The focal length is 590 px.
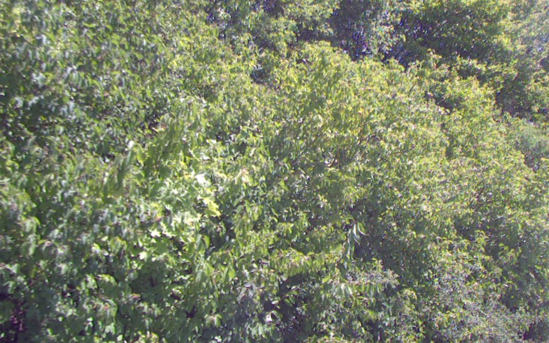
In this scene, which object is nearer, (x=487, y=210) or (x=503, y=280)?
(x=503, y=280)

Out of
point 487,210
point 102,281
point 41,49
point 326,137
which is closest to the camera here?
point 41,49

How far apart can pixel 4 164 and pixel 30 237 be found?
0.39 meters

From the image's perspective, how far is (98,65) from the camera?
3.60 m

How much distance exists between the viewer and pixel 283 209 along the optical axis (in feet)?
16.9

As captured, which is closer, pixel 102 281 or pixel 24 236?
pixel 24 236

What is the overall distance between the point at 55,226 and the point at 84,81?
2.69ft

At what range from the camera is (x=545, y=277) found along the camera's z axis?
348 inches

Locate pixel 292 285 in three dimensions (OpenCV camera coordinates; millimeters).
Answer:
(151, 901, 4755)

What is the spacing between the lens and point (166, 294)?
4070mm

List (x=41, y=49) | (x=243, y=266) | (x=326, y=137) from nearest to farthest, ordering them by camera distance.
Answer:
1. (x=41, y=49)
2. (x=243, y=266)
3. (x=326, y=137)

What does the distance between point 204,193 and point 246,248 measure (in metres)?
0.47

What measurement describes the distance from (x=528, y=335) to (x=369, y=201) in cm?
467

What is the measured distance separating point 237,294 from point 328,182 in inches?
58.8

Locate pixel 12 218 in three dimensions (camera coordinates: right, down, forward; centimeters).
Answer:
(-139, 24, 303)

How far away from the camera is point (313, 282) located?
518cm

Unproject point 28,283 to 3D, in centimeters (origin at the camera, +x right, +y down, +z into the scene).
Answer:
(-134, 59, 308)

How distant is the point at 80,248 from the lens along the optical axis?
344cm

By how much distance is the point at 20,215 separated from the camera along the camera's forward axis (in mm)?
2784

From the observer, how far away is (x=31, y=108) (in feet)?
10.5

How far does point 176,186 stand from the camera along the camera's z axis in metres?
4.11

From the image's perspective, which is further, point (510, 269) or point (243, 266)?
point (510, 269)

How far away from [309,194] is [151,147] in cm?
204
